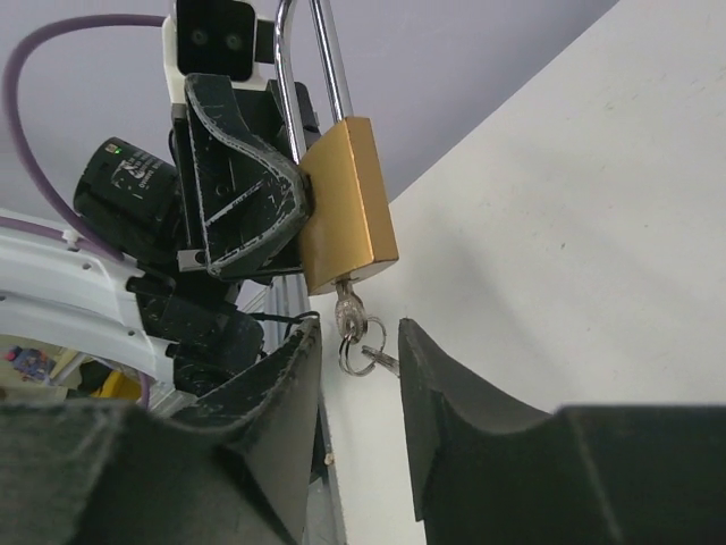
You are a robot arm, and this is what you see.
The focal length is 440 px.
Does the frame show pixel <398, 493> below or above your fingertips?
below
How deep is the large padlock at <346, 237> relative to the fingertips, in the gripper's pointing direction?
1.2 cm
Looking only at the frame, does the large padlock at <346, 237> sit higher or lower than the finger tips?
higher
